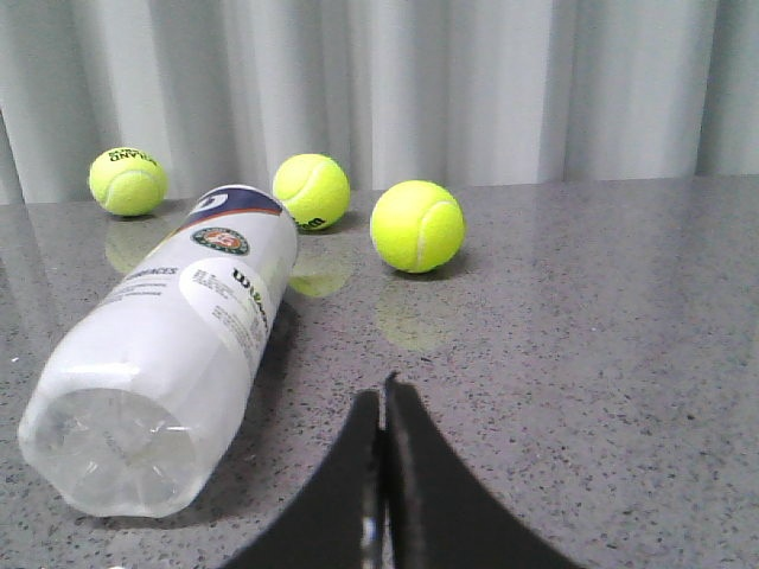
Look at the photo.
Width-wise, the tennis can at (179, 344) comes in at 6.8 centimeters.
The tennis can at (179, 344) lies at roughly 20.9 centimeters from the camera.
